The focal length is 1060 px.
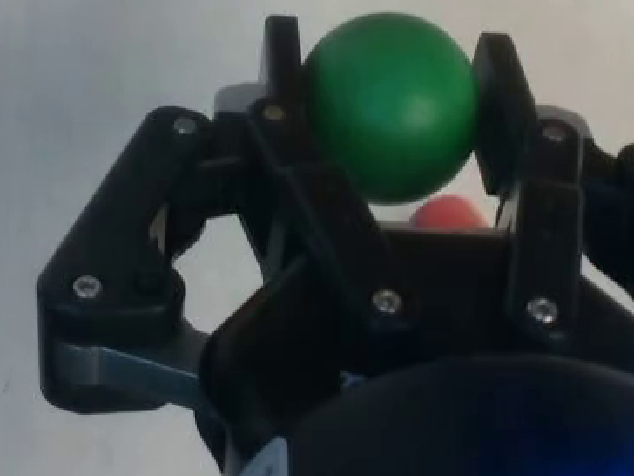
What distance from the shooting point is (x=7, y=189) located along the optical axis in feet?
1.247

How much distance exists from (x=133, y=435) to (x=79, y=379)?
0.323m

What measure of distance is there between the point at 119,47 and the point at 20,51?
33 mm

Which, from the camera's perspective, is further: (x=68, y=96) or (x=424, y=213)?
(x=424, y=213)

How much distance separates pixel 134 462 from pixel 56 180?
15.3 cm

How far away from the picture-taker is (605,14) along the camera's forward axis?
40.2 centimetres

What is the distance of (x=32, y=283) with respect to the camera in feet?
1.330

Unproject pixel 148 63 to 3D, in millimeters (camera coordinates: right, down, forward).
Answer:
(-59, -61, 366)

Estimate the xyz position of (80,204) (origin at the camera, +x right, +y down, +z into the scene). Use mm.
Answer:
(-88, -12, 391)

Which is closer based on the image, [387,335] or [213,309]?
[387,335]

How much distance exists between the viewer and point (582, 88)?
418mm

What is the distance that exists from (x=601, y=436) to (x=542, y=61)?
30.9cm

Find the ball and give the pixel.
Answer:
(391, 105)

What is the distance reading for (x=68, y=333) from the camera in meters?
0.149

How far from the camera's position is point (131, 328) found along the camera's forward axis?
15.0 cm

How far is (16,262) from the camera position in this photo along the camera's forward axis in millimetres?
398

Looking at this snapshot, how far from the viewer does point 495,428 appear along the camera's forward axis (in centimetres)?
11.4

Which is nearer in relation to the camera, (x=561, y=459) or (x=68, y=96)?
(x=561, y=459)
